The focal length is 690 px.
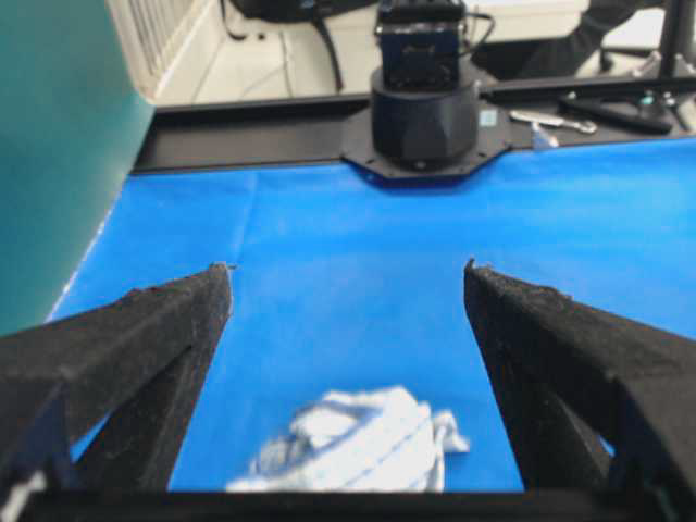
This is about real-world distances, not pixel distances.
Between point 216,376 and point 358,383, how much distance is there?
0.121 metres

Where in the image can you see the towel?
(353, 442)

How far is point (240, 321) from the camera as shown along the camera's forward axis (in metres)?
0.636

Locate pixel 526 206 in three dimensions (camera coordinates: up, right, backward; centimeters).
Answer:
(5.3, 19.9, -72.2)

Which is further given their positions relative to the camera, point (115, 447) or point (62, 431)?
point (115, 447)

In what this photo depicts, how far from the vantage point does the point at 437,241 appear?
695 mm

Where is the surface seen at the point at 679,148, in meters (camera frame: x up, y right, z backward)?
(0.121, 0.384, -0.772)

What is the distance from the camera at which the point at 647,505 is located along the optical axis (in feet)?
0.278

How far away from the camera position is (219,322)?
159mm

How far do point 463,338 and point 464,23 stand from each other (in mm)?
358

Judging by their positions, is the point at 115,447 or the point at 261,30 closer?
the point at 115,447

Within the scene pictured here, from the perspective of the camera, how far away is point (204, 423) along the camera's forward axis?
1.799 ft

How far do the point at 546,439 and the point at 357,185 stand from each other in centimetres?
67.0

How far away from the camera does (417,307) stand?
0.625 metres

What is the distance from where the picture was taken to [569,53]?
1.761 metres

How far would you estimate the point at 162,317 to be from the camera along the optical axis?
0.397 ft

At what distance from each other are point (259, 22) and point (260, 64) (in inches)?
44.10

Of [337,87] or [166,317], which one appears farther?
[337,87]
